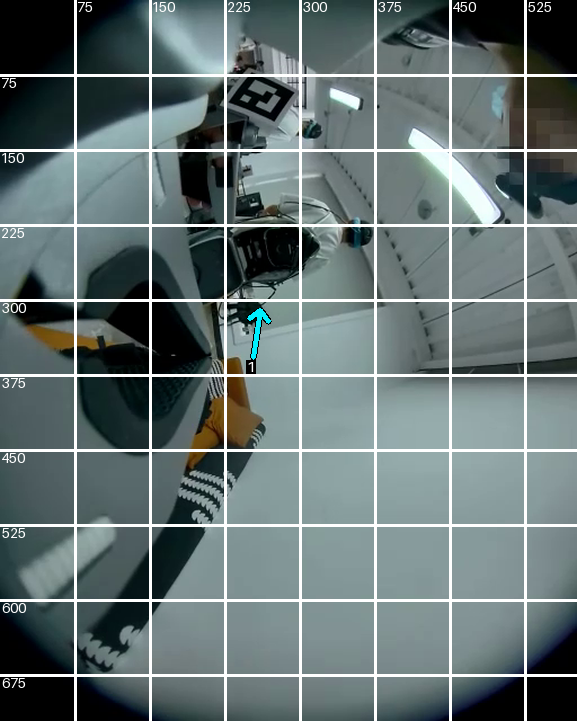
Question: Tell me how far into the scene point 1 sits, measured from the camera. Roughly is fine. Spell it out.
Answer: two hundred nineteen centimetres

